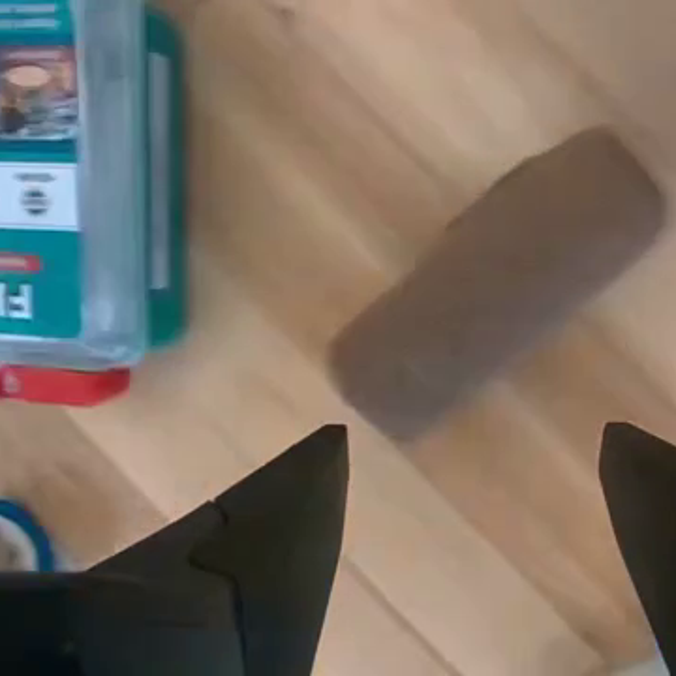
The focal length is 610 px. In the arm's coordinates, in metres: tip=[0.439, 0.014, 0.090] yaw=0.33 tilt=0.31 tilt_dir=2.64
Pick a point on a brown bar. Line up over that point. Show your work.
Brown bar: at (500, 282)
Going straight down, the gripper lands at: (509, 360)
Offset right in the picture ≈ -0.003 m
Offset up in the picture ≈ 0.025 m
Picture right, in the arm's axes = (cos(yaw), sin(yaw)) = (cos(0.33), sin(0.33)) = (0.946, 0.324)
Picture up, in the arm's axes = (-sin(yaw), cos(yaw)) = (-0.324, 0.946)
Move = offset right × picture right + offset up × picture up = -0.003 × (0.946, 0.324) + 0.025 × (-0.324, 0.946) = (-0.011, 0.023) m
Target = tip + move = (0.439, 0.014) + (-0.011, 0.023) = (0.428, 0.037) m
Length of the move = √((-0.011)² + 0.023²) = 0.025 m
Lined up already (within 0.02 m)? 0.025 ≥ 0.02, so no
